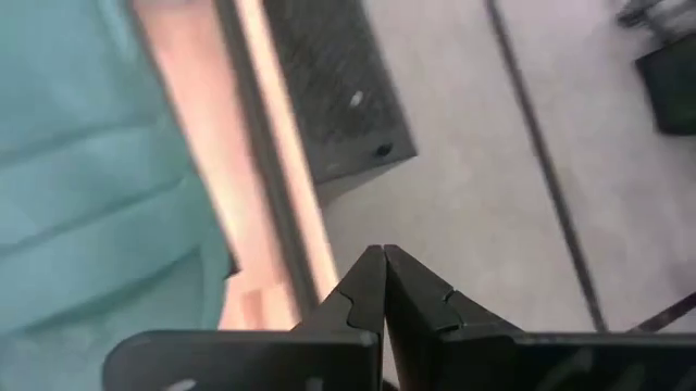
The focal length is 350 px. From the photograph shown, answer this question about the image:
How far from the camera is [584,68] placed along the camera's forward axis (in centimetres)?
185.9

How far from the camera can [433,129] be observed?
1.46 metres

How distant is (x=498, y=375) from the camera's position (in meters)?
0.04

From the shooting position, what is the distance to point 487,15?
5.505 feet

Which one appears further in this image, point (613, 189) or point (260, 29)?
point (613, 189)

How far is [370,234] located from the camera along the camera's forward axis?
1.30 metres

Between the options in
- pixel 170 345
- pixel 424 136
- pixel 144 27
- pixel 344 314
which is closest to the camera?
pixel 170 345

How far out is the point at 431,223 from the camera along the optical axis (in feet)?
4.56

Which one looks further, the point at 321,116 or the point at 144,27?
the point at 321,116

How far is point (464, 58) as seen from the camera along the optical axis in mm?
1584

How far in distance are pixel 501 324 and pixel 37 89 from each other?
0.598 feet

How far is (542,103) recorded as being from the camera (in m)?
1.71

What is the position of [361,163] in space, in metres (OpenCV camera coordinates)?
(0.026, -0.065, 0.693)

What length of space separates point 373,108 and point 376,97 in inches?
1.00

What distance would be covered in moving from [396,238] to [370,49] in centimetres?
76.3

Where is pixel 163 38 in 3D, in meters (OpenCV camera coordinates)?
(-0.181, -0.156, 0.346)

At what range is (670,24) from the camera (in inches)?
82.06

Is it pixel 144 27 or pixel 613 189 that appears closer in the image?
pixel 144 27

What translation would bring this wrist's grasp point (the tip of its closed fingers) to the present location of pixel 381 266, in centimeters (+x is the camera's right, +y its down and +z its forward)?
(-0.2, -0.1, -2.2)

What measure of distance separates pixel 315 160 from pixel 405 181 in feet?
2.54

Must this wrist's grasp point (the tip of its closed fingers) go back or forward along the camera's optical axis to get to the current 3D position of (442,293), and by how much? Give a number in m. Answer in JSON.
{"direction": "back", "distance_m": 0.037}

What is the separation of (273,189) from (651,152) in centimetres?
237.4

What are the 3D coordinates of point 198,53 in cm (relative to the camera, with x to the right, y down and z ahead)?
(-15.1, -14.4, 35.5)

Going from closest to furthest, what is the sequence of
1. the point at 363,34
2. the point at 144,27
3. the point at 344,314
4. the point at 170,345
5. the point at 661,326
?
the point at 170,345, the point at 344,314, the point at 144,27, the point at 363,34, the point at 661,326

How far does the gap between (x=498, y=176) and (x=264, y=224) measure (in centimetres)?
140.7

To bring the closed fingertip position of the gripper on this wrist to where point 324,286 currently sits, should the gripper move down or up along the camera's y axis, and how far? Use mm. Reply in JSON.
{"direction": "down", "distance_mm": 68}

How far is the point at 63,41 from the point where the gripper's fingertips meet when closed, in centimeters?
15.8
